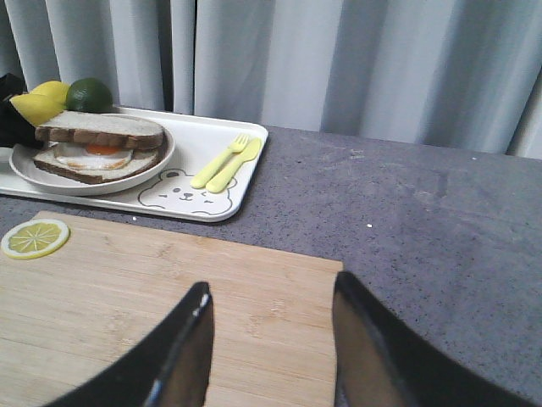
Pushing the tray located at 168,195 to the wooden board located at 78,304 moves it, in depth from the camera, closer
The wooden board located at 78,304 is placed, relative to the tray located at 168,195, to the left in this shot.
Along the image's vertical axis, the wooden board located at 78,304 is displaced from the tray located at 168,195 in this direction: down.
